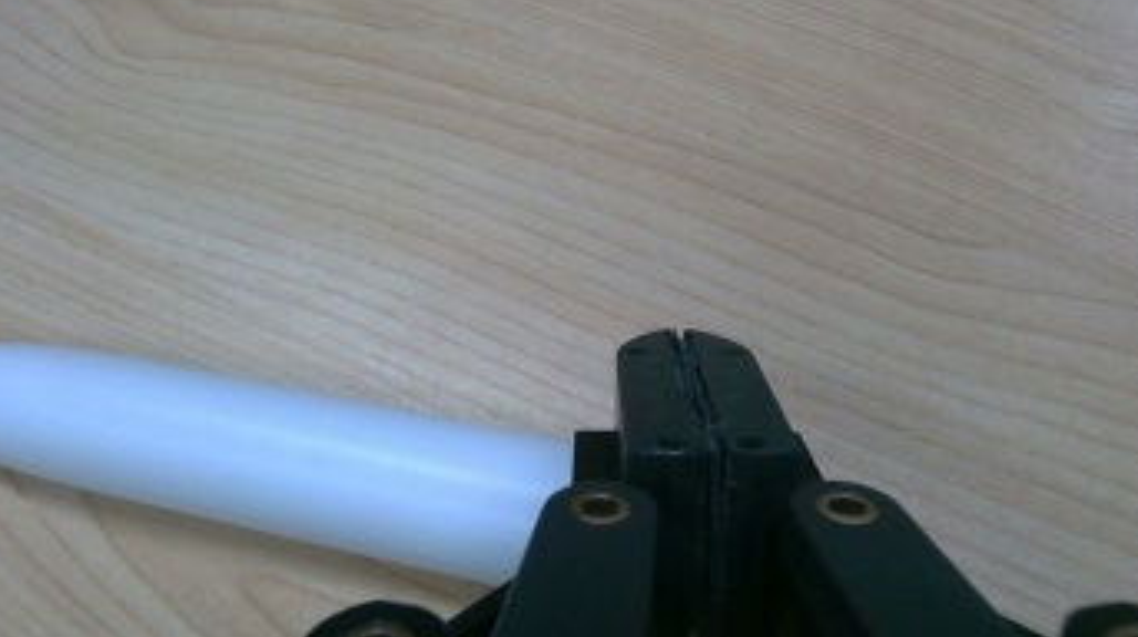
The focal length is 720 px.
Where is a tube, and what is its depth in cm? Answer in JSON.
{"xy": [413, 489], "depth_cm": 9.7}
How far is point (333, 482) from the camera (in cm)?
12.0
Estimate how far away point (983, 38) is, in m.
0.189
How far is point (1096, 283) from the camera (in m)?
0.152
